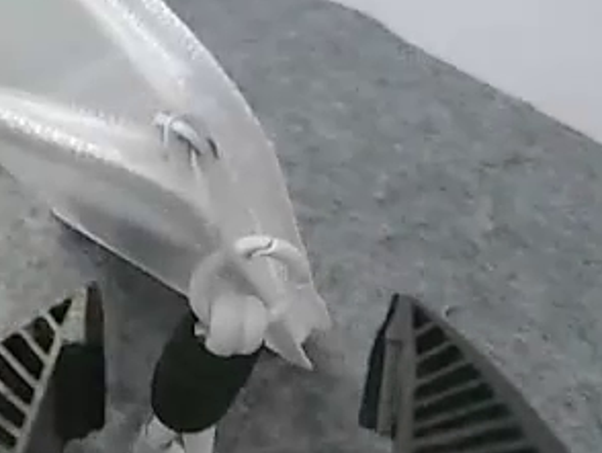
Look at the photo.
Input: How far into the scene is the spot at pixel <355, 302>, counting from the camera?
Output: 34.0 cm
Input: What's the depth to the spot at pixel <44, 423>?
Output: 10.5 cm
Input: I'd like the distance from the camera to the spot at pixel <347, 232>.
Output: 36.4 cm
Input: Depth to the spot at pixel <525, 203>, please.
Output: 39.8 cm
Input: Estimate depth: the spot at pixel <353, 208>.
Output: 37.4 cm
